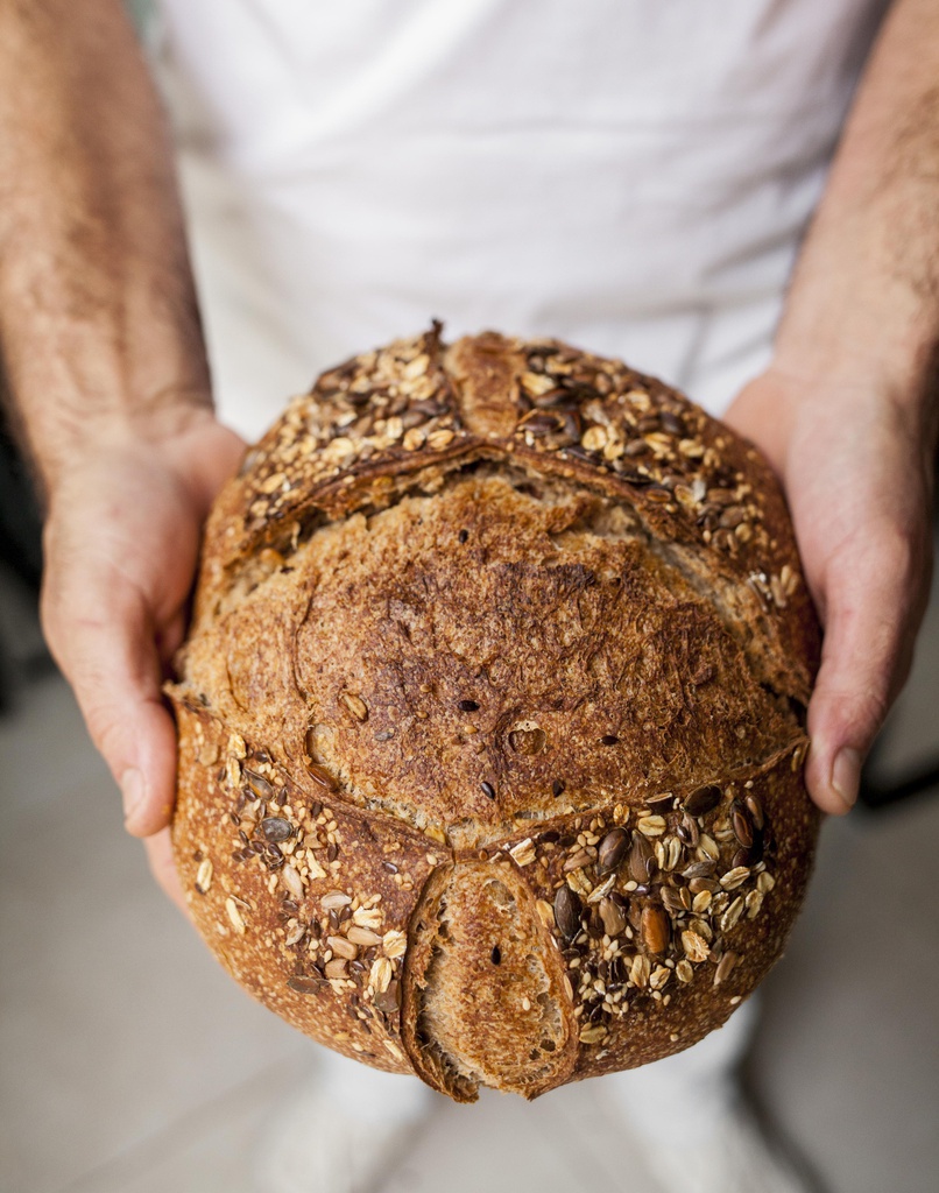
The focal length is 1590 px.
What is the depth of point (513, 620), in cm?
50.2
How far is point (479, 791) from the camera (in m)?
0.491
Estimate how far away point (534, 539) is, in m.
0.517
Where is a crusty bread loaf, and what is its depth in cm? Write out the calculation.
Position in the image: (498, 719)
Edge pixels: (498, 338), (498, 1084)
Apparent size = 1084 - 338 = 746 px
True size ≈ 24.0 cm
Depth = focal length · true size / apparent size = 1590 · 24.0 / 746 = 51.2 cm
